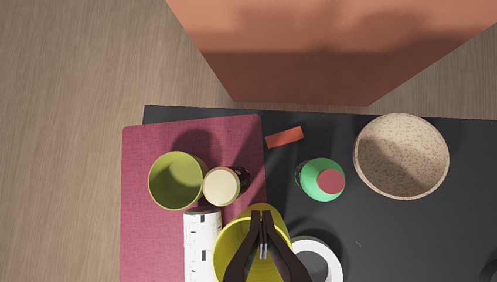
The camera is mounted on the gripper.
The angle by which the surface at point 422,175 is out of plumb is 30 deg.
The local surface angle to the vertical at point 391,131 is 44 deg.
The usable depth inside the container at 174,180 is 5.1 cm.
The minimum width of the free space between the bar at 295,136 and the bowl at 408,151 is 8.4 cm.
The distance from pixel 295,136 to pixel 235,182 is 16.8 cm.
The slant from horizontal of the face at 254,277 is 87 deg.
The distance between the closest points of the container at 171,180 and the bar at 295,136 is 12.6 cm.
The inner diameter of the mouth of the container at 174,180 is 10.0 cm.
